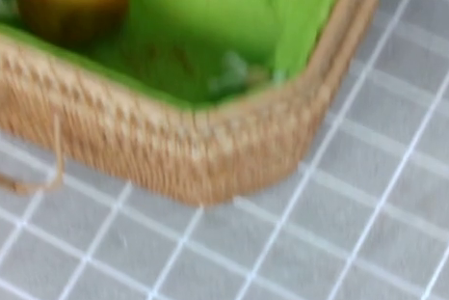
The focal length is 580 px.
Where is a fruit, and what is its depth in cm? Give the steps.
Position in the image: (66, 18)
Edge pixels: (22, 19), (123, 19)
Size in the image = 123 − 22 = 101 px
Actual size ≈ 6.3 cm
Distance = focal length × actual size ÷ size in the image = 580 × 6.3 ÷ 101 = 36.2 cm
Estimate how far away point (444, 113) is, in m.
0.381
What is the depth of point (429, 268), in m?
0.366
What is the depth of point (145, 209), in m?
0.371
